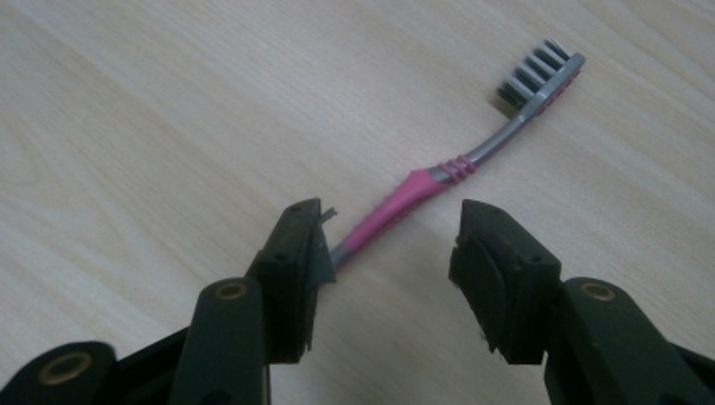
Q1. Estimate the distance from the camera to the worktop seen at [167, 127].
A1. It's roughly 14.1 centimetres from the lens.

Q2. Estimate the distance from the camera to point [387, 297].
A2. It's roughly 12.9 centimetres from the lens.

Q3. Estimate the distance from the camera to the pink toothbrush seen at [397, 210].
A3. It's roughly 12.4 centimetres from the lens.

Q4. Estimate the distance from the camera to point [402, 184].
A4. It's roughly 12.7 centimetres from the lens.

